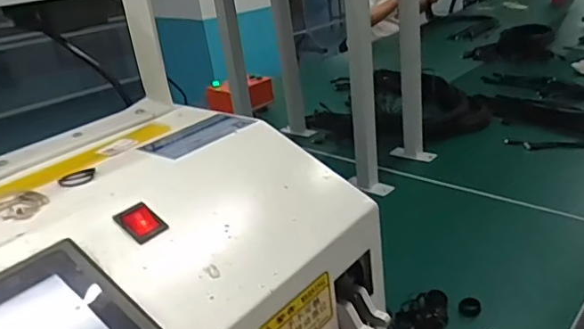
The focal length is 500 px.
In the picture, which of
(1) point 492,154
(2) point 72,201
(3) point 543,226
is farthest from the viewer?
(1) point 492,154

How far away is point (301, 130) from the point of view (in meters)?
1.216

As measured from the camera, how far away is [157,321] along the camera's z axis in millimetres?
317

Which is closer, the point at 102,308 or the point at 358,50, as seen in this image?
the point at 102,308

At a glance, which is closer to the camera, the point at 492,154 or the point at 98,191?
the point at 98,191

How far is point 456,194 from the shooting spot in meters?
0.912

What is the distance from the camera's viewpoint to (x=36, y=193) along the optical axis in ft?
1.304

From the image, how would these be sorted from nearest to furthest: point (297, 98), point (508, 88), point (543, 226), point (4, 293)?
point (4, 293), point (543, 226), point (297, 98), point (508, 88)

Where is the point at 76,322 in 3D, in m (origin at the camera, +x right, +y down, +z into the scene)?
(-0.127, 0.094, 0.305)

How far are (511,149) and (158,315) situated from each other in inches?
34.49

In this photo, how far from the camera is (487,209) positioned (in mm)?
866

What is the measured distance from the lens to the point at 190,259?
14.15 inches

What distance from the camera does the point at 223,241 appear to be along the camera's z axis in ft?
1.235

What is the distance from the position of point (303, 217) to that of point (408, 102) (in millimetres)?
634

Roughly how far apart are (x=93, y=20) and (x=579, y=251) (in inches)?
30.36

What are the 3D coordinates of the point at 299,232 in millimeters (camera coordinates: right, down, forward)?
(6, 54, 394)

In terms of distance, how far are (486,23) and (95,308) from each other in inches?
72.98

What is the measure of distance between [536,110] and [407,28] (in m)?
0.476

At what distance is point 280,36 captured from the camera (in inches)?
44.08

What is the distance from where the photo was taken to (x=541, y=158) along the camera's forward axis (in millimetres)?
940

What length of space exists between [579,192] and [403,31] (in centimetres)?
45.1

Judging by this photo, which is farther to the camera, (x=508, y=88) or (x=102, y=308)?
(x=508, y=88)

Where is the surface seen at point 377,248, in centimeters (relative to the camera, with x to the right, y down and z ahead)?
(7.8, 7.7, 44.9)
